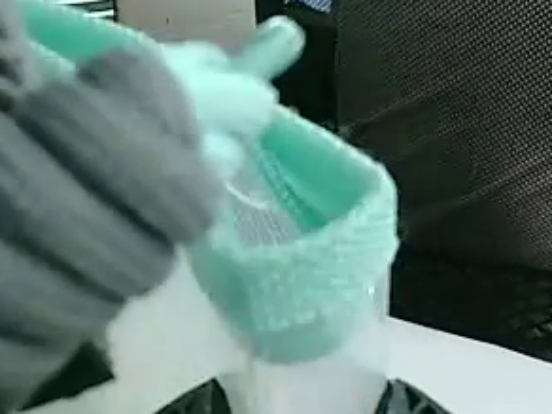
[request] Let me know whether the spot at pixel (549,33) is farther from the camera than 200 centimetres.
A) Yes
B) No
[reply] B
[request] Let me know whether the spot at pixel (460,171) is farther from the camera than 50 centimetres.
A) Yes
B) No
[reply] A
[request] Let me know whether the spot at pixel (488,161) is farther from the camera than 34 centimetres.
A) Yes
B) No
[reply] A
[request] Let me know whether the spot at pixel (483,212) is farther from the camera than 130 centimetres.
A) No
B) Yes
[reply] A
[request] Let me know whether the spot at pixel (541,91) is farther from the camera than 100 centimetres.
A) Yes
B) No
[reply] B
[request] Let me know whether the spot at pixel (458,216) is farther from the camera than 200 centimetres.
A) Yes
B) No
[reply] B
